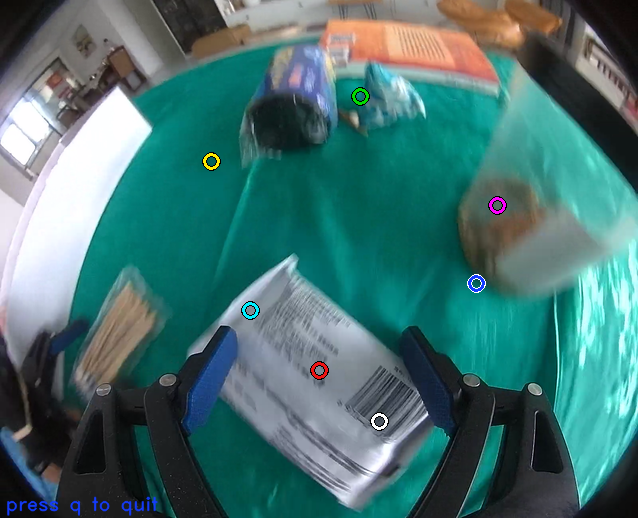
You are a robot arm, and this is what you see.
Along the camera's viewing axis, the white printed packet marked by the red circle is 107 mm out.
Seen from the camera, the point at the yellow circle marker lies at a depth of 200 mm.
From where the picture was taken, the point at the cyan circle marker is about 128 mm away.
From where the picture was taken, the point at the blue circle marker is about 116 mm away.
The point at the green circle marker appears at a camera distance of 188 mm.
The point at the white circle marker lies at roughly 92 mm from the camera.
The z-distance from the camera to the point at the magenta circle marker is 83 mm.
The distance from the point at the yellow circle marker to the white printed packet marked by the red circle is 199 mm.
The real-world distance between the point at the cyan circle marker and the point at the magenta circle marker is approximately 133 mm.
